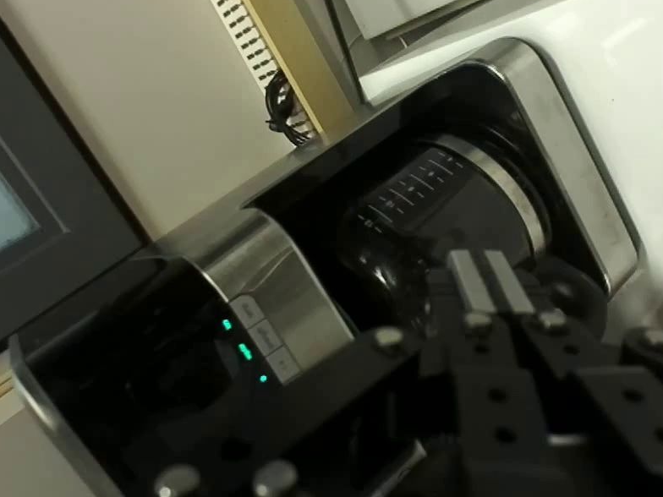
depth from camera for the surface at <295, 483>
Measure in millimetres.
89 millimetres.
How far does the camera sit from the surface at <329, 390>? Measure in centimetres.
10.6 centimetres.
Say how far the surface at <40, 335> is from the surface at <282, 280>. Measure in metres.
0.115 metres.
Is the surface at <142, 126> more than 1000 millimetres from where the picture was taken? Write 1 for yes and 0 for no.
0
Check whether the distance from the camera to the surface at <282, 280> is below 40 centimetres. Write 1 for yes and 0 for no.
1
